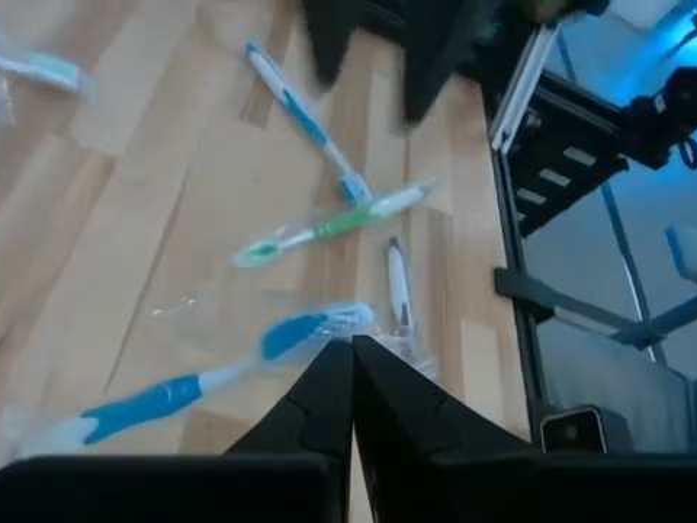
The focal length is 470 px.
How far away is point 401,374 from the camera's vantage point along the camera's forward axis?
0.274ft

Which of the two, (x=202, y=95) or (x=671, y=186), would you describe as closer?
(x=202, y=95)

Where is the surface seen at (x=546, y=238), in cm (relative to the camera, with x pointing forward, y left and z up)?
(199.3, -80.7, 9.2)

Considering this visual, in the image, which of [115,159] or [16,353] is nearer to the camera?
[16,353]

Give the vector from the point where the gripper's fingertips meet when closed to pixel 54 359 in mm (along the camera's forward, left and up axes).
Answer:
(113, 149, -29)

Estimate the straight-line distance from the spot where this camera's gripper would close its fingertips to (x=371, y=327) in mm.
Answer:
212

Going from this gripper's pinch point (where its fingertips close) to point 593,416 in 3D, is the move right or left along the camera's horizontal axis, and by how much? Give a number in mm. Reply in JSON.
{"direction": "right", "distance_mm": 149}

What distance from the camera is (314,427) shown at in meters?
0.063

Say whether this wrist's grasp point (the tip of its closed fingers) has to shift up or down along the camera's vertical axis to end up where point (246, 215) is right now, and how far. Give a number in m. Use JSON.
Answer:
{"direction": "up", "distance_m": 0.052}

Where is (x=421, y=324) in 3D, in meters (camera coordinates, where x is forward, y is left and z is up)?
(0.342, -0.052, -0.045)

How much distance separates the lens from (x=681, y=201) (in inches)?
105.78

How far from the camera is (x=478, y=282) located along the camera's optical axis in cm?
39.2

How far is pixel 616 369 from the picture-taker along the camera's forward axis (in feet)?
2.349

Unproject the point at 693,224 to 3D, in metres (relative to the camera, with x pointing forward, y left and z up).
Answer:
(2.596, -1.801, 0.193)

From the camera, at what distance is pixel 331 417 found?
0.067 meters

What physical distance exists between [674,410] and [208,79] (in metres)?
0.778

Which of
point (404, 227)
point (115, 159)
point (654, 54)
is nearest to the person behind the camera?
point (115, 159)

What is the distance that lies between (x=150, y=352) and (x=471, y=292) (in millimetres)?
246

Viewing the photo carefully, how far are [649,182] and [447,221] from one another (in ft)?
8.960

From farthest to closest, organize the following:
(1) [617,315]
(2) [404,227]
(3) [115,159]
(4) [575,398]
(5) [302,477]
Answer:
1. (1) [617,315]
2. (4) [575,398]
3. (2) [404,227]
4. (3) [115,159]
5. (5) [302,477]

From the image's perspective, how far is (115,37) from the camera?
0.352 meters

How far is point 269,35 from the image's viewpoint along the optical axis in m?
0.440

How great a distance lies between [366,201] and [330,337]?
4.84 inches

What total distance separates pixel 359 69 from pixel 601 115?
1.140 feet

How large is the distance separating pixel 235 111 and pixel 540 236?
1.828m

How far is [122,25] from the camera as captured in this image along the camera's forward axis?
1.187 feet

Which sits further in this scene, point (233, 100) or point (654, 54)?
point (654, 54)
